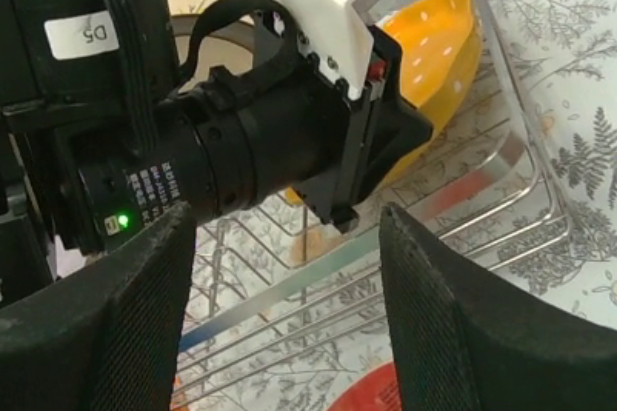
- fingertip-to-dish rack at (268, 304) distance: 19.7 centimeters
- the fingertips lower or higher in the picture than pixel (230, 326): higher
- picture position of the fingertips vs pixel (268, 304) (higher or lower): higher
